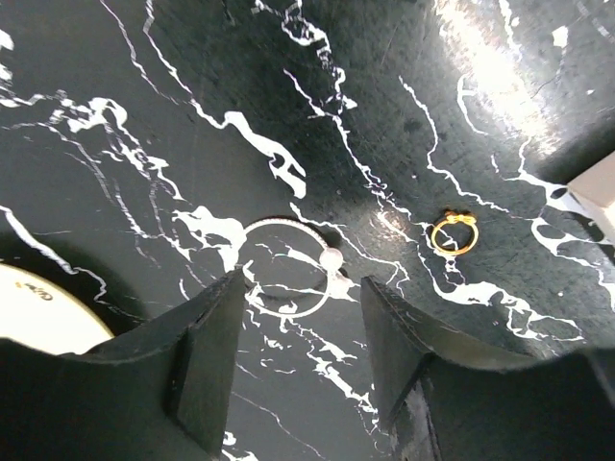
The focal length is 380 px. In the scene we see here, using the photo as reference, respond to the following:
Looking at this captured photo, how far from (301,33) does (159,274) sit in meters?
0.150

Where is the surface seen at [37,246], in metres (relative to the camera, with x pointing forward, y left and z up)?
(0.218, 0.159, -0.007)

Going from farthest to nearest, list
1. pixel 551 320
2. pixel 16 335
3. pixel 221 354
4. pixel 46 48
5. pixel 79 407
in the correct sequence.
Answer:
pixel 16 335 > pixel 551 320 > pixel 46 48 > pixel 221 354 > pixel 79 407

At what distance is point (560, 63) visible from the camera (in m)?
0.148

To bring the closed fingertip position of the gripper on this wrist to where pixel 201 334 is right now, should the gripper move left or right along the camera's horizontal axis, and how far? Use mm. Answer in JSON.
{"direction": "left", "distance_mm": 23}

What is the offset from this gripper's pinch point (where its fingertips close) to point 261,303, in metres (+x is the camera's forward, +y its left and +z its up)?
(0.069, 0.025, -0.021)

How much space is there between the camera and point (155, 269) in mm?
216

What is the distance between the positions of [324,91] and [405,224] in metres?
0.074

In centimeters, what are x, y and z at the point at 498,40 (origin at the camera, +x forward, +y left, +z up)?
(14.6, -7.5, 7.6)

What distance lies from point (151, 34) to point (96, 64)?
0.102 feet

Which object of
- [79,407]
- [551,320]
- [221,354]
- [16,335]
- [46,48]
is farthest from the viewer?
[16,335]

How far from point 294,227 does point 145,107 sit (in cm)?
9.1

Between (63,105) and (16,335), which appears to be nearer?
(63,105)

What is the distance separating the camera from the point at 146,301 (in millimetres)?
227

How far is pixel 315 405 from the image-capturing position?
0.252 meters

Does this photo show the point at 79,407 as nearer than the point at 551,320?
Yes

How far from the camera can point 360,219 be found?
18.7cm

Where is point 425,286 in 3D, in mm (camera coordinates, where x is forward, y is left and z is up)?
(201, -62, -28)

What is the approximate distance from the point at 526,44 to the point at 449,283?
11.4 centimetres

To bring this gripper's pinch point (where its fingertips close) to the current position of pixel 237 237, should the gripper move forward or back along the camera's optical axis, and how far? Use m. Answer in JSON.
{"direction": "forward", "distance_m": 0.051}

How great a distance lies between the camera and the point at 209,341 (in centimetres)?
9.5

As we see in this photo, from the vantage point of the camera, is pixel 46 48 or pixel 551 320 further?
pixel 551 320

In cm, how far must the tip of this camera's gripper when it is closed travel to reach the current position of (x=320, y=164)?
5.9

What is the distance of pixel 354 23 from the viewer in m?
0.149

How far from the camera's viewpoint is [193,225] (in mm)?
200

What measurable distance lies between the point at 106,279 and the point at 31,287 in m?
0.045

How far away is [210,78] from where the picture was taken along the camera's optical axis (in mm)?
165
